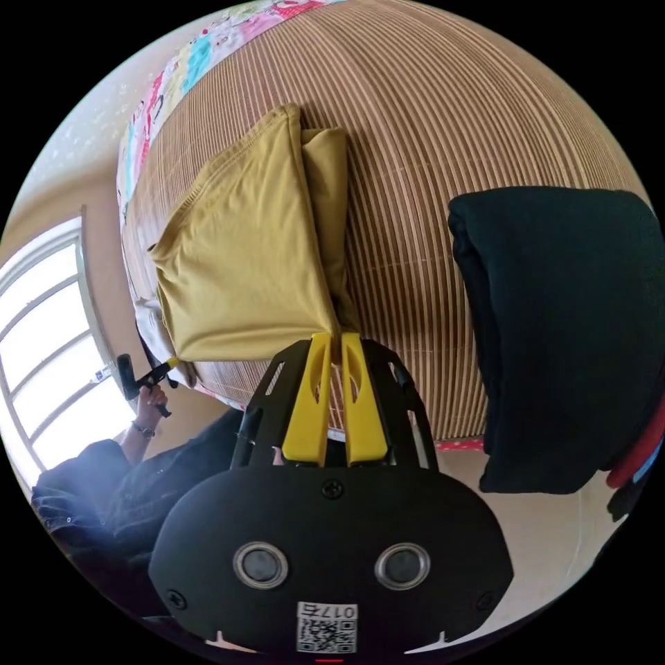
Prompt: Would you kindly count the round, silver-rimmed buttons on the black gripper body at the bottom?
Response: Two buttons

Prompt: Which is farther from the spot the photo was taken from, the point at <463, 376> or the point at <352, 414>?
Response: point at <463, 376>

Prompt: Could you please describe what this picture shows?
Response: A black gripper with yellow fingers is at a mustard-yellow folded garment on a striped brown mat, with a black folded cloth item to the right and a person holding a similar device near a window on the left.

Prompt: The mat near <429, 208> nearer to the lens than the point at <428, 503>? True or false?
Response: False.

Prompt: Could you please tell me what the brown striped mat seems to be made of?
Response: Bamboo or wooden strips

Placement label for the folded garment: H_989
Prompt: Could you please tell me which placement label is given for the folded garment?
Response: The placement label for the folded garment is H_989.

